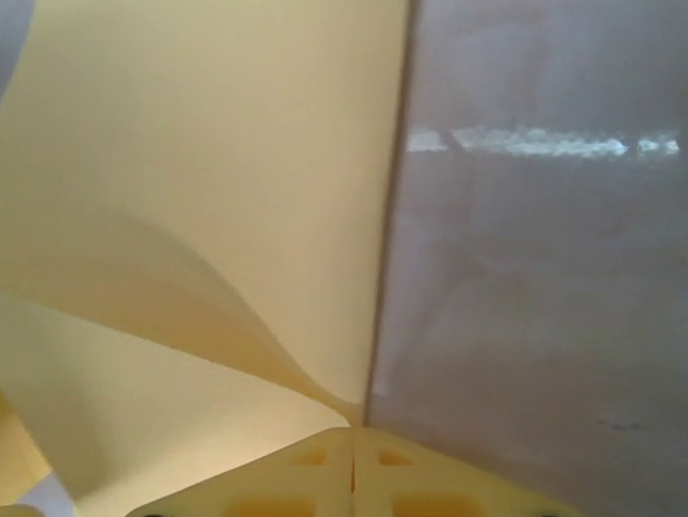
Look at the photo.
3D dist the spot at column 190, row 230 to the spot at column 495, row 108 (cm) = 7
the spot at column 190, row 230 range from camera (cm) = 11
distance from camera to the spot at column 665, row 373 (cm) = 7
